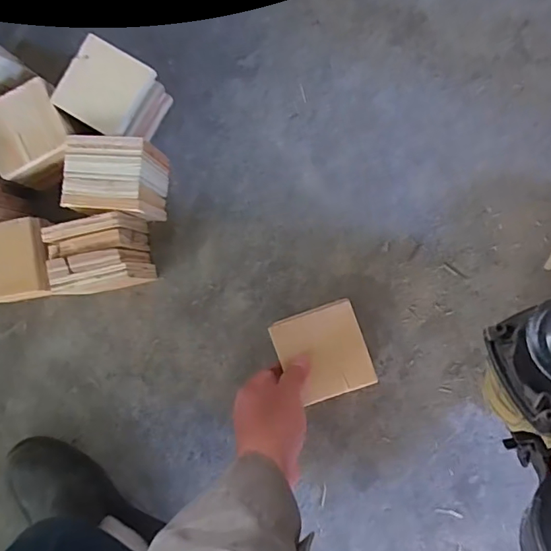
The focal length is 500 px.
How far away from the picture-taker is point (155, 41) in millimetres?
658

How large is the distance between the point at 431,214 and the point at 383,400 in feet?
0.752

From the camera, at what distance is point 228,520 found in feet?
1.200

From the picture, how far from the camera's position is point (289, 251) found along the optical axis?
618 mm

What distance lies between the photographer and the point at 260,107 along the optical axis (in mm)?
633

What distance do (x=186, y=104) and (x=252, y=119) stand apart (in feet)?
0.297

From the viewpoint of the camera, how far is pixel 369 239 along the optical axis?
604 mm

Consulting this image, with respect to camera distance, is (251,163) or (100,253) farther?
(251,163)

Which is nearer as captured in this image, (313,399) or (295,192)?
(313,399)

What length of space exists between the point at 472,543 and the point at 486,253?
333 millimetres

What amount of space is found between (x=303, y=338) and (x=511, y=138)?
0.340 meters

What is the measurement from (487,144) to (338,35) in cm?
22.6

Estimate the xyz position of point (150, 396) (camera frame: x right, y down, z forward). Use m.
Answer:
(-0.159, 0.154, 0.635)

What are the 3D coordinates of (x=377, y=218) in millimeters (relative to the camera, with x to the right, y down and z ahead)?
(124, -69, 604)

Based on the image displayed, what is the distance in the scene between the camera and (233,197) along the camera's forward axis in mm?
629

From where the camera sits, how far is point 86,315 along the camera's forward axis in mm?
659

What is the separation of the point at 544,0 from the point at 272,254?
0.438 metres

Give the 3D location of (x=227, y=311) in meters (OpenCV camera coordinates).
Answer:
(-0.060, 0.045, 0.626)

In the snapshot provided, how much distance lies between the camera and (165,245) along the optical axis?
64.4 cm

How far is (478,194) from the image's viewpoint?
59.0 cm
